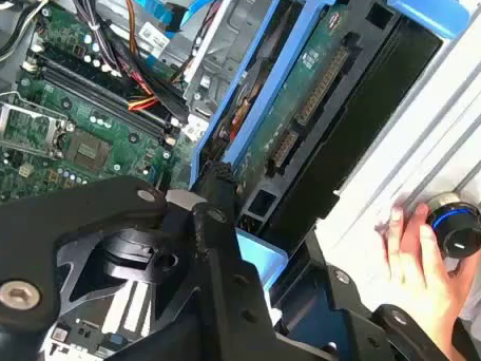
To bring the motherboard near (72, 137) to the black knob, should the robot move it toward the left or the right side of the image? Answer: right
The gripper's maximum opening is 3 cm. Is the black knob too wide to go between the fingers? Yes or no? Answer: yes
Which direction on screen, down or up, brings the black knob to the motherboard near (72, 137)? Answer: up
